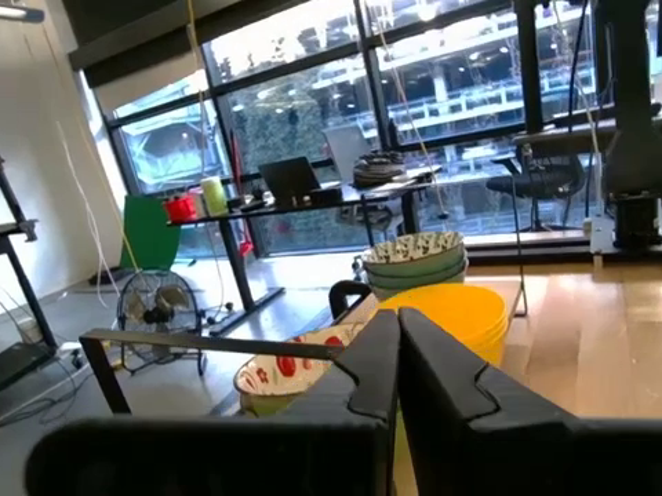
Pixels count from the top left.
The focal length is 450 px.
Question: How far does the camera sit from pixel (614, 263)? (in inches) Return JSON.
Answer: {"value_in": 25.2}

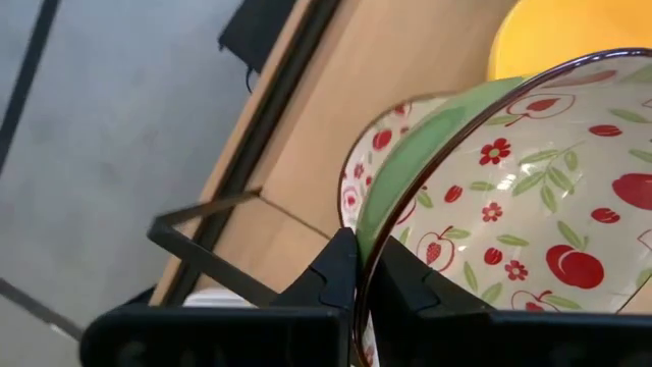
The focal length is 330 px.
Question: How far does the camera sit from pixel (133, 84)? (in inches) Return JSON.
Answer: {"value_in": 46.2}

